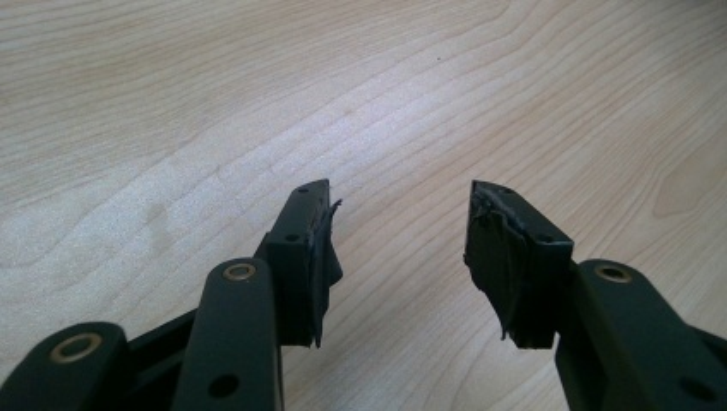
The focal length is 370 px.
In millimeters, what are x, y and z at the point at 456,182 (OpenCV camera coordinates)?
(39, -10, 155)

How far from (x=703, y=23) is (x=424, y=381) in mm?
289

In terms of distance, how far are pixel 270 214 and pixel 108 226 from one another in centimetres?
4.8

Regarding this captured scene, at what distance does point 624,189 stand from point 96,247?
0.736 feet

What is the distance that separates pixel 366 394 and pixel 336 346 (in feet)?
0.062

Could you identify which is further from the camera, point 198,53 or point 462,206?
point 462,206

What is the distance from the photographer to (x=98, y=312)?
10.7 centimetres

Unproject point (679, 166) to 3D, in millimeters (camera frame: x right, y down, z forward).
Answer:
(173, -21, 202)

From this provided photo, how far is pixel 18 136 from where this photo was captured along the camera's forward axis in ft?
0.361

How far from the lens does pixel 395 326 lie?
13.4 cm

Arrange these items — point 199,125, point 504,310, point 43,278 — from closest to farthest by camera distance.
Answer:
point 504,310, point 43,278, point 199,125

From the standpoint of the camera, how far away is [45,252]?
0.348 feet

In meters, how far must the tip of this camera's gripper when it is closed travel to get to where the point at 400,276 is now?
0.036

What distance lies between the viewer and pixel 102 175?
0.376ft

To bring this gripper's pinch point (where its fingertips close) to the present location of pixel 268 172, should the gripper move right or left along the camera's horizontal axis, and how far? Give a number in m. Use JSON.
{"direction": "left", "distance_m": 0.043}

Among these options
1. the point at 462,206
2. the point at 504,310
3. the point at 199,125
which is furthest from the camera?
the point at 462,206

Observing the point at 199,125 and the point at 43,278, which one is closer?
the point at 43,278

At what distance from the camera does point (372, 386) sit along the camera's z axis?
0.127 meters

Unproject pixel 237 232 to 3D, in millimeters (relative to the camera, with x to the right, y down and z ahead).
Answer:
(-42, 9, 124)

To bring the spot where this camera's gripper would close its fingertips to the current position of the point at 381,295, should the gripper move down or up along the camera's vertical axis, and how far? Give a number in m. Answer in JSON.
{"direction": "down", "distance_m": 0.031}

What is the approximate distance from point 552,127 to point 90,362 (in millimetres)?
191

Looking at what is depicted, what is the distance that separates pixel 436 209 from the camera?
149mm

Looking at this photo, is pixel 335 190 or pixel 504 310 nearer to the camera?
pixel 504 310

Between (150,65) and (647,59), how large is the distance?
0.256 metres

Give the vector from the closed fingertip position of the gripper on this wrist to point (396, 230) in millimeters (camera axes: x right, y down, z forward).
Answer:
(3, 7, 30)

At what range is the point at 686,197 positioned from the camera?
199 mm

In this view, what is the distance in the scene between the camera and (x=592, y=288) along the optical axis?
6.6 cm
